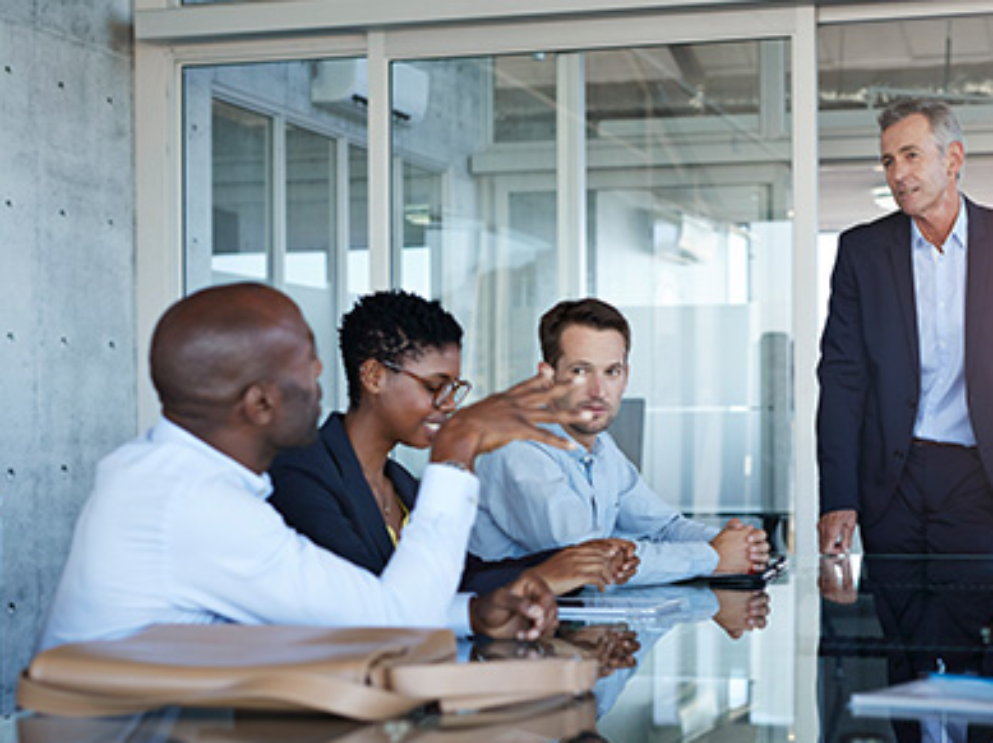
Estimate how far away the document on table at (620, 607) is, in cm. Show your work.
Edges: (558, 609), (682, 607)
True size ≈ 19.5 cm
Size in the image = √((682 - 558)² + (609 - 607)²) = 124 px
Focal length ≈ 1520 px
Distance = focal length × true size / size in the image = 1520 × 19.5 / 124 = 239.0 cm
